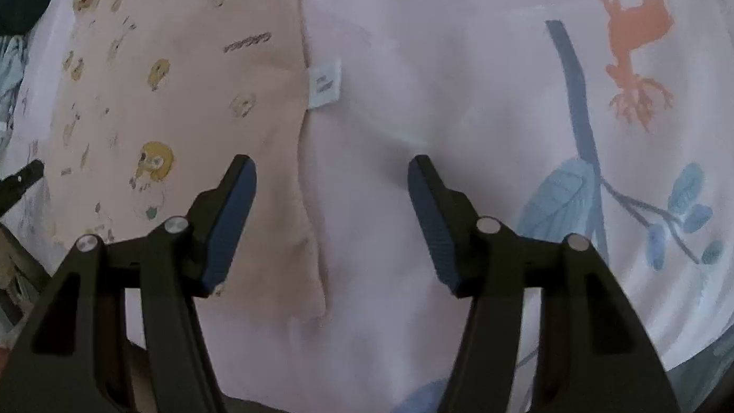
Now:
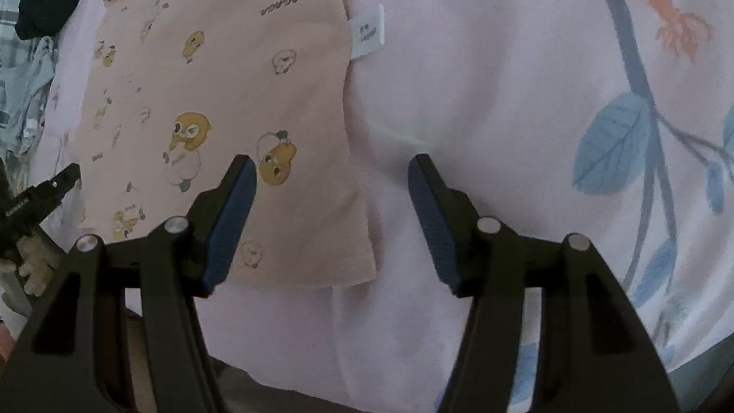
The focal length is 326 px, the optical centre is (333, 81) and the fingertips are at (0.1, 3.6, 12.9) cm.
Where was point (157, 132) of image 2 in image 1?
[124, 157]
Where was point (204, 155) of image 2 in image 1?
[168, 187]
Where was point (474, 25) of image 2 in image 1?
[427, 84]
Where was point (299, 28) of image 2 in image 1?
[259, 72]
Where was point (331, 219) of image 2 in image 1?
[284, 261]
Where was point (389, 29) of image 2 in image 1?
[345, 83]
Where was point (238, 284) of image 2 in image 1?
[207, 308]
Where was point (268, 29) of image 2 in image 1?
[230, 69]
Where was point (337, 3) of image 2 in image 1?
[297, 49]
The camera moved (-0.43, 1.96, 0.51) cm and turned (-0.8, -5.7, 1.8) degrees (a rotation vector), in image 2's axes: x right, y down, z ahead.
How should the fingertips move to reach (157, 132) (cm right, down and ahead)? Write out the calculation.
Match in image 1: (124, 157)
Lens distortion: too large to triangulate
Depth ≈ 19.4 cm
Right of the camera ≈ -11.8 cm
Down from the camera ≈ 3.4 cm
Offset = (right, down, depth) − fingertips = (-11.8, 3.4, 19.4) − (0.1, 3.6, 12.9) = (-11.9, -0.2, 6.5) cm
Between the fingers? no
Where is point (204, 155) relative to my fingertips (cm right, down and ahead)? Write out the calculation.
Match in image 1: (168, 187)
Lens distortion: too large to triangulate
Depth ≈ 16.3 cm
Right of the camera ≈ -7.0 cm
Down from the camera ≈ 4.0 cm
Offset = (right, down, depth) − fingertips = (-7.0, 4.0, 16.3) − (0.1, 3.6, 12.9) = (-7.1, 0.4, 3.4) cm
Between the fingers? no
